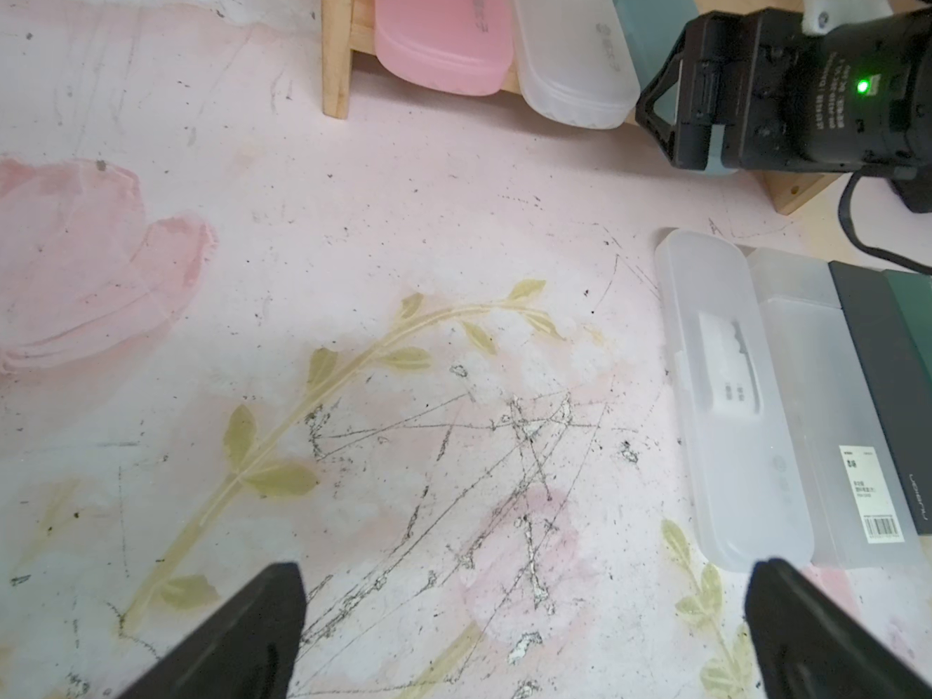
Please report the left/right offset of the pink case located at <443, 11> from the gripper. No need to be exact. Don't use digits.
Answer:
Left four centimetres.
Is the pink case located at <443, 11> beyond where the jaws end up after a 10 centimetres advance along their pointing direction?
Answer:
Yes.
